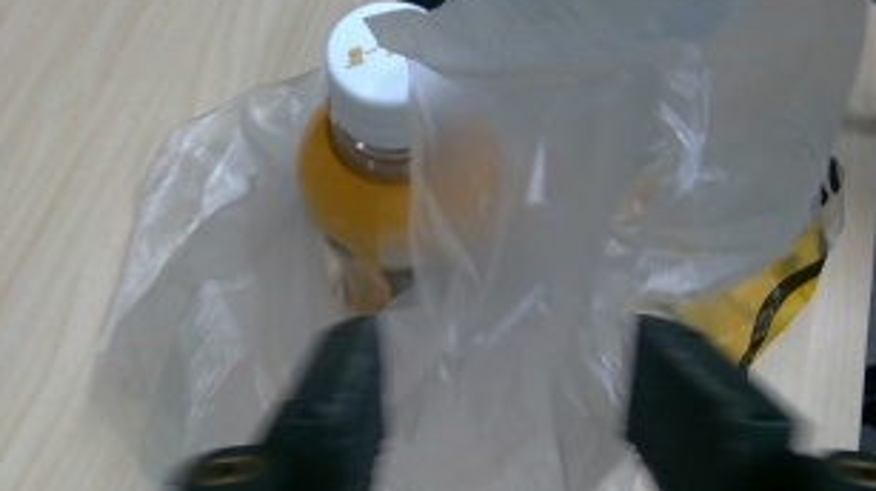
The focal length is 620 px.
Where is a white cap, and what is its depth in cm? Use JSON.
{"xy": [366, 72], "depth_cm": 13.6}
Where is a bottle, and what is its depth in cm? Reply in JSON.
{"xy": [355, 161], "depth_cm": 15.8}
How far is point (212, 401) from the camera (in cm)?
26.9
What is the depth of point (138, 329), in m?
0.275
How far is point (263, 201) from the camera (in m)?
0.271
